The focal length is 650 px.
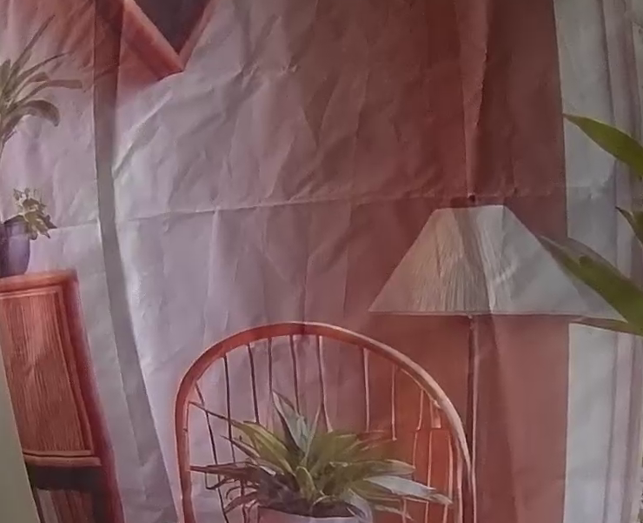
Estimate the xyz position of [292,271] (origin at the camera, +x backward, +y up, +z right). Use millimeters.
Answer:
(-781, -11, -35)

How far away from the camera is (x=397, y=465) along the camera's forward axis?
0.761 meters

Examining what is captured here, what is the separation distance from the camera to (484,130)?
0.690m

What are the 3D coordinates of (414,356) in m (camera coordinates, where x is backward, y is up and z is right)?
(-0.740, -0.109, 0.106)

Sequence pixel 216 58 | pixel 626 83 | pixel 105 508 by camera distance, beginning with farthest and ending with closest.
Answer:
pixel 105 508
pixel 216 58
pixel 626 83

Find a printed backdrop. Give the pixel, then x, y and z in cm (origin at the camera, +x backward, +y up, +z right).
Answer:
(411, 181), at (-72.2, 9.0, 9.8)

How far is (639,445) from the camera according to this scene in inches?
26.09

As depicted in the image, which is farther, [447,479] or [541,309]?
[447,479]

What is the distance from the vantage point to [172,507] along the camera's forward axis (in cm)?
89.4

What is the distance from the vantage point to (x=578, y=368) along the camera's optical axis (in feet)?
2.230

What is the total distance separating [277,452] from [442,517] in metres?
0.227

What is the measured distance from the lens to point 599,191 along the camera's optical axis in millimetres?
654

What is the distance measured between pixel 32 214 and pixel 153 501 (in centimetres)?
46.6

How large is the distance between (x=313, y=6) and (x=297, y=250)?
0.971 feet

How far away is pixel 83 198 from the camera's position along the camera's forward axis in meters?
0.879

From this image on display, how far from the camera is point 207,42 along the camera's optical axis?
795mm

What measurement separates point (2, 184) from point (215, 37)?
418 millimetres

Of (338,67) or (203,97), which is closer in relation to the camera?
(338,67)
